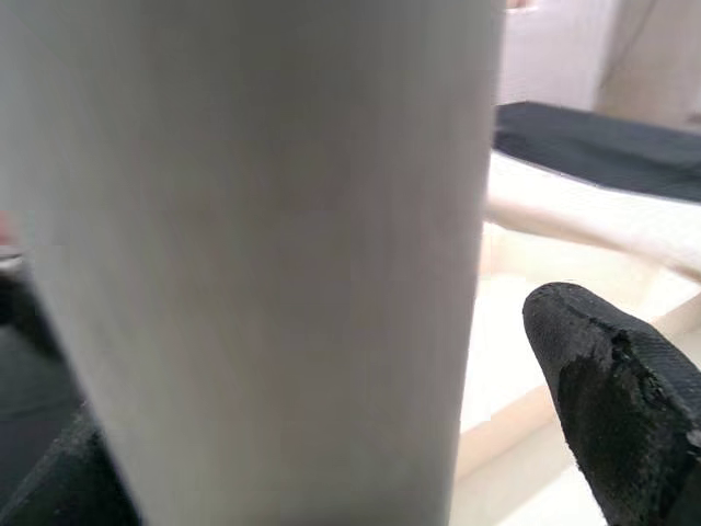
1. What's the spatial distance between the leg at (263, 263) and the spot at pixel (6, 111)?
2.8 centimeters
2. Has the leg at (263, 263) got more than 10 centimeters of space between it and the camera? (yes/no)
No
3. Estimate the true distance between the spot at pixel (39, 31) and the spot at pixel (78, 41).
0.4 centimeters
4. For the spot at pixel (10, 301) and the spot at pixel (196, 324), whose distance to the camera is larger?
The spot at pixel (10, 301)
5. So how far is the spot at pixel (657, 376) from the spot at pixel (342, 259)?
4.9 centimeters
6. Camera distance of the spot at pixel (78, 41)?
3.7 centimeters
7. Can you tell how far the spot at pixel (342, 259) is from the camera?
4.6 centimeters
